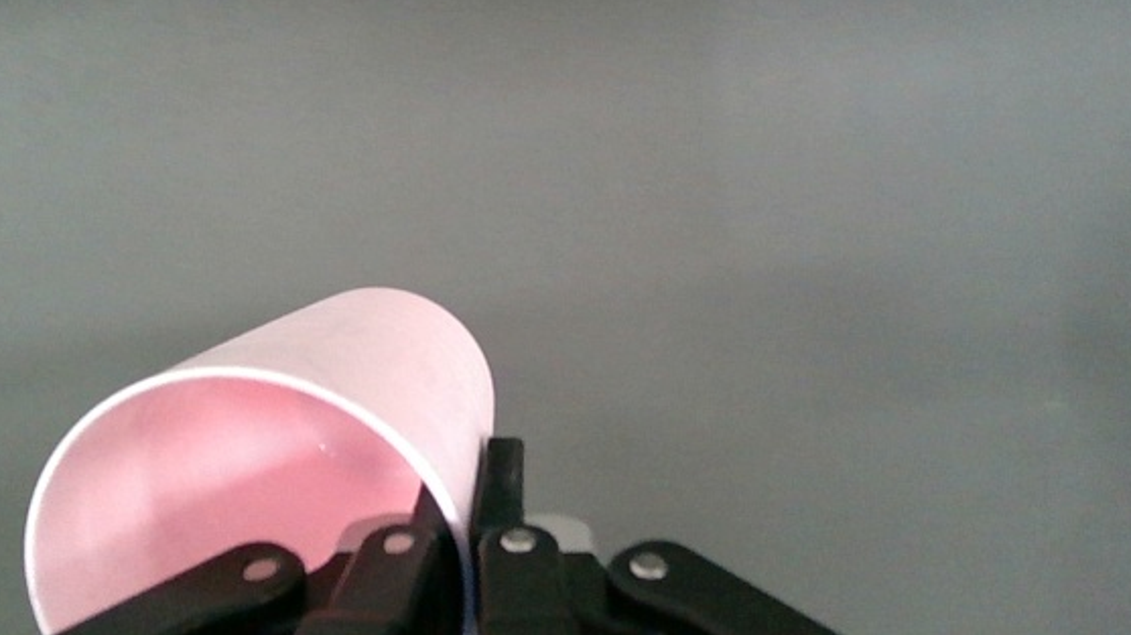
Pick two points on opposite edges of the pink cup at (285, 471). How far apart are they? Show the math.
Real span ≈ 7.3 cm
Edges: (63, 439), (471, 498)
Apparent span = √((471 - 63)² + (498 - 439)²) = 412 px
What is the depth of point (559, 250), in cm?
47.5
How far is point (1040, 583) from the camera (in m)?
0.496
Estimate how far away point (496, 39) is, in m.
0.459
